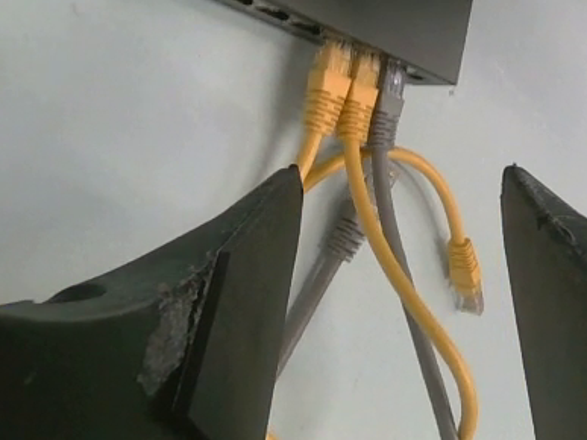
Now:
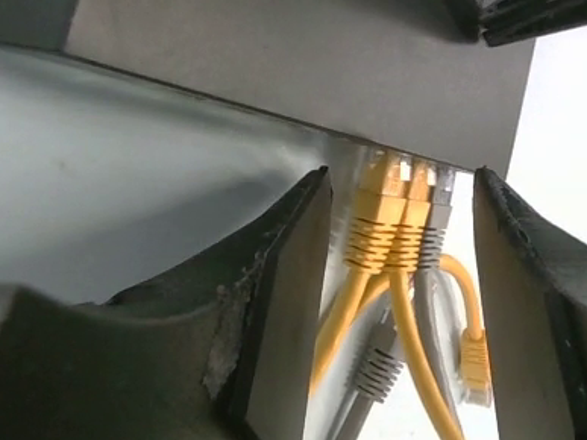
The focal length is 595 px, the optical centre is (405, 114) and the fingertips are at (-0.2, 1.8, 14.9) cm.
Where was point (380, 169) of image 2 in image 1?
[325, 50]
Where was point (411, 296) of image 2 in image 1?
[368, 171]
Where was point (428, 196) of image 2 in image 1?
[376, 83]
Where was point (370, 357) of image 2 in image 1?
[339, 223]
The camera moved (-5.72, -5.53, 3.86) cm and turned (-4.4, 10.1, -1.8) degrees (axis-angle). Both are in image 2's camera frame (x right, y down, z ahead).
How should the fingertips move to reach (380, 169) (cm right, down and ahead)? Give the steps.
In image 1: (325, 50)
Lens distortion: small
Without the rotation = (325, 50) rotated by (4.4, -10.1, 1.8) degrees = (216, -5)
Parallax in y = -5 - 169 = -174 px
Pixels from centre = -5 - 114 = -119 px
Depth = (focal length · move down - pixels from centre · move ahead) / parallax = (595 · (-5.53) - (-119) · 3.86) / (-174) = (-3290.35 - (-459.34)) / (-174) = -2831.01 / (-174) = 16.3 cm
Right of the camera = (x - centre x) · depth / focal length = (380 - 405) · 16.3 / 595 = -0.7 cm
Down from the camera = (y - centre y) · depth / focal length = (169 - 114) · 16.3 / 595 = 1.5 cm
Offset = (right, down, depth) - fingertips = (-0.7, 1.5, 16.3) - (-0.2, 1.8, 14.9) = (-0.5, -0.3, 1.4) cm
Between the fingers? maybe
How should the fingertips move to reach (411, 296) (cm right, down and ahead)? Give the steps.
In image 1: (368, 171)
Lens distortion: small
Without the rotation = (368, 171) rotated by (4.4, -10.1, 1.8) degrees = (260, 123)
Parallax in y = 123 - 296 = -173 px
Pixels from centre = 123 - 114 = 9 px
Depth = (focal length · move down - pixels from centre · move ahead) / parallax = (595 · (-5.53) - 9 · 3.86) / (-173) = (-3290.35 - 34.74) / (-173) = -3325.09 / (-173) = 19.2 cm
Right of the camera = (x - centre x) · depth / focal length = (411 - 405) · 19.2 / 595 = 0.2 cm
Down from the camera = (y - centre y) · depth / focal length = (296 - 114) · 19.2 / 595 = 5.9 cm
Offset = (right, down, depth) - fingertips = (0.2, 5.9, 19.2) - (-0.2, 1.8, 14.9) = (0.4, 4.1, 4.3) cm
Between the fingers? no
